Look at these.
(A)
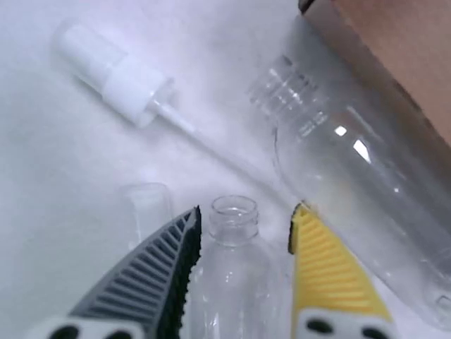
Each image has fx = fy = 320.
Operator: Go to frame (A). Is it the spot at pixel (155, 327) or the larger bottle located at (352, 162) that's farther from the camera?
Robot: The larger bottle located at (352, 162)
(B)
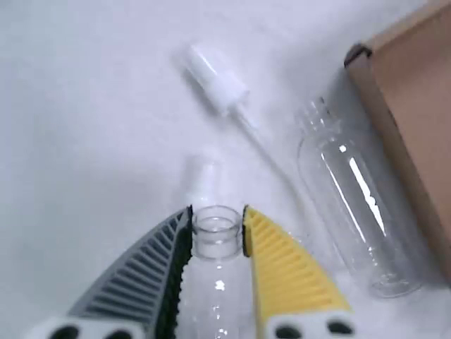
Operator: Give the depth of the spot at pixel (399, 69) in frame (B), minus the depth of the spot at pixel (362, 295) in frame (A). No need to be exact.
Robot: 10 cm
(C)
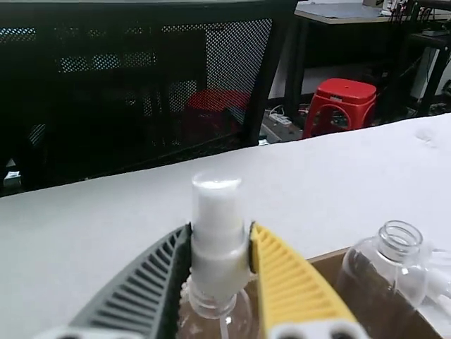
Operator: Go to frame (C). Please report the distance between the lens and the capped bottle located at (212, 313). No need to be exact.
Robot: 13 cm
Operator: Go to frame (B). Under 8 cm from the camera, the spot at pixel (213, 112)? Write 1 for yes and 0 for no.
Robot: 0
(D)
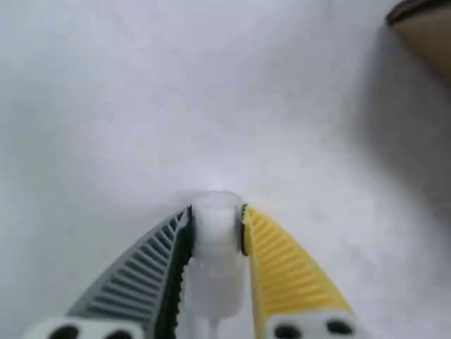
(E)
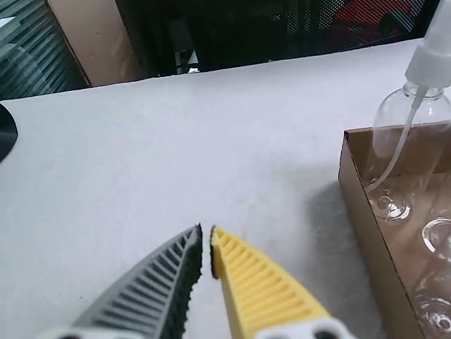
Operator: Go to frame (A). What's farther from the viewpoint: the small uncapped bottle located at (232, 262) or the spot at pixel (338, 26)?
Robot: The small uncapped bottle located at (232, 262)
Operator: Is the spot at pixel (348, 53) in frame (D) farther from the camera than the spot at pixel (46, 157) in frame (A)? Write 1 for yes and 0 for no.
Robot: 0
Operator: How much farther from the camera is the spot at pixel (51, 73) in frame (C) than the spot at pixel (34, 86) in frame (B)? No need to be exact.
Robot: 19 cm
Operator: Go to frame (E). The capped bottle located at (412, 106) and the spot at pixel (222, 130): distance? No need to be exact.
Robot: 21 cm
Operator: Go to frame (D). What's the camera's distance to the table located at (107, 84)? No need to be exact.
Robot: 14 cm
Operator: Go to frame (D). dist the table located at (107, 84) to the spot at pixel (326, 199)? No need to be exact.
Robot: 11 cm
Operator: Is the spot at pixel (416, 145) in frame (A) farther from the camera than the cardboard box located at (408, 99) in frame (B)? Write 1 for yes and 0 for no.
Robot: 0
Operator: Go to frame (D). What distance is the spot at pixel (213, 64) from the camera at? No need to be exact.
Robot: 13 cm
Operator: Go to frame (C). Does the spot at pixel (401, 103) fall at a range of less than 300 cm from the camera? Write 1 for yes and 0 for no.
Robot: 1
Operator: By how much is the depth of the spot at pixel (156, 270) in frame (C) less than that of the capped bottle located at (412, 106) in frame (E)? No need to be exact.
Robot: 8 cm
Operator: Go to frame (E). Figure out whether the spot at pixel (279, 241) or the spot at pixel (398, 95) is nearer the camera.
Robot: The spot at pixel (398, 95)
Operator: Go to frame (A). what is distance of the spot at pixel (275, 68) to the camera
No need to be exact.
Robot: 13 cm
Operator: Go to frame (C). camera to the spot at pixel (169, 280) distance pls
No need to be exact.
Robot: 10 cm
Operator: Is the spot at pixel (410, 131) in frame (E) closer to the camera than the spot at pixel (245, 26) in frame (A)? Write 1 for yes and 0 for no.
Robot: 0
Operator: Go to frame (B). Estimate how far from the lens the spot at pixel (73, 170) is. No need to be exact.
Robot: 23 cm
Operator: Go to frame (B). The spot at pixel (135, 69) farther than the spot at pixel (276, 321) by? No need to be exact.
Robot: 13 cm
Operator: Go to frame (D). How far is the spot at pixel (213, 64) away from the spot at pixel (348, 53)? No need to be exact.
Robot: 5 cm
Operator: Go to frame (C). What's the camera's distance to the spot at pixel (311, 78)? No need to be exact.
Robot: 219 cm
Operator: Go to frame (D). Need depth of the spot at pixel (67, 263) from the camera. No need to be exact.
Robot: 17 cm
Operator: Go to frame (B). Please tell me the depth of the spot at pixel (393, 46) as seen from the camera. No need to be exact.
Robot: 18 cm
